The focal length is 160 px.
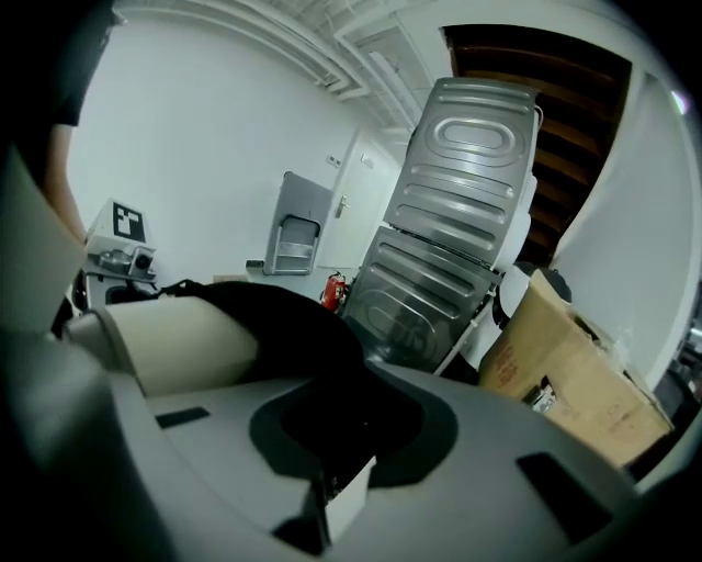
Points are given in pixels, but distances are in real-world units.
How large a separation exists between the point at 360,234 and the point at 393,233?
7.476 feet

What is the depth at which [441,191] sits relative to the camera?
534 mm

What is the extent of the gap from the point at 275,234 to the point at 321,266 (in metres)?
1.032

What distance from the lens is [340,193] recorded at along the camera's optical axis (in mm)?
2164

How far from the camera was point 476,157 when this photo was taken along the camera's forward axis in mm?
436

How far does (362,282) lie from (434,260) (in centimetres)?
34.3

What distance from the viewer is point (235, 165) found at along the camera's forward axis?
1132 mm

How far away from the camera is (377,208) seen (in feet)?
9.425

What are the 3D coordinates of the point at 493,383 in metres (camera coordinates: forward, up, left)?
(0.392, -0.342, -0.448)

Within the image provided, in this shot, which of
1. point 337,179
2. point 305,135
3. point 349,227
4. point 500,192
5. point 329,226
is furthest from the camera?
point 349,227

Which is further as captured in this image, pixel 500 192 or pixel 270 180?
pixel 270 180

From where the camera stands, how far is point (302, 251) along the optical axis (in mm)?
1910

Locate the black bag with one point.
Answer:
(274, 318)

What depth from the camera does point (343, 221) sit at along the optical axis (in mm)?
2449

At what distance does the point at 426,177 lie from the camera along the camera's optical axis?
0.564 meters

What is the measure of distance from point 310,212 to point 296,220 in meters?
0.203

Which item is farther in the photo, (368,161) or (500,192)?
(368,161)

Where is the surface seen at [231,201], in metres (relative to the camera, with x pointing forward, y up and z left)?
(1.263, 0.734, 1.173)
